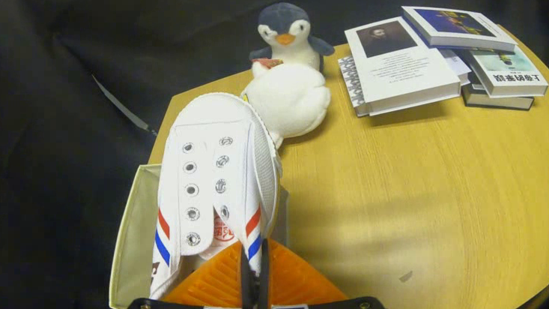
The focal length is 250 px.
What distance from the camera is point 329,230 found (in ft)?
1.17

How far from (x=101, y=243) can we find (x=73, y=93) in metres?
0.64

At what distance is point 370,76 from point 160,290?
43.7 centimetres

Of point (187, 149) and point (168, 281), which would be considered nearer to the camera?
point (168, 281)

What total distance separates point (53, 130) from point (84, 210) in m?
0.34

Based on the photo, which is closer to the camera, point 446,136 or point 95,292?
point 446,136

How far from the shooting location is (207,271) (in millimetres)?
104

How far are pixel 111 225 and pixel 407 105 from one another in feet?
3.29

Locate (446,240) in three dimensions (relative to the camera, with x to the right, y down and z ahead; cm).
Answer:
(24.9, 14.1, 26.7)

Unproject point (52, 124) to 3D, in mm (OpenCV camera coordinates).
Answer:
(-737, -109, 567)

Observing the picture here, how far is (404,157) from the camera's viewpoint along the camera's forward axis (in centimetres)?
36.8

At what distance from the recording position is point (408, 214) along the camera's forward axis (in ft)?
1.04

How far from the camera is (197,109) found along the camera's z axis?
6.63 inches

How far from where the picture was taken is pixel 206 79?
0.80 meters

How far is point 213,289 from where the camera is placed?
0.09 meters

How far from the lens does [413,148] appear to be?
368 mm

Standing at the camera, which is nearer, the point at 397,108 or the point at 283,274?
the point at 283,274
